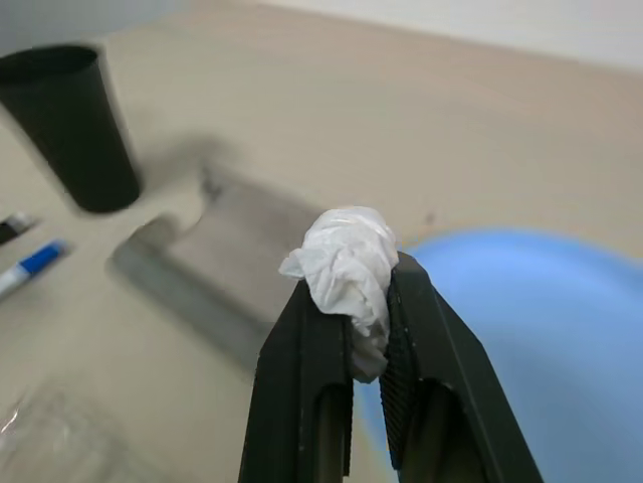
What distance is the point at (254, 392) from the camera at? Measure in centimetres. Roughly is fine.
6
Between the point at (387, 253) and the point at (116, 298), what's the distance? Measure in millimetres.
258
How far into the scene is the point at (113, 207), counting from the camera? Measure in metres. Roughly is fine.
0.35
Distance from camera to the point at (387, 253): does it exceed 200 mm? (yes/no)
no
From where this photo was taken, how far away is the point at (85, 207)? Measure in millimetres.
344
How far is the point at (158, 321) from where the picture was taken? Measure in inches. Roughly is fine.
10
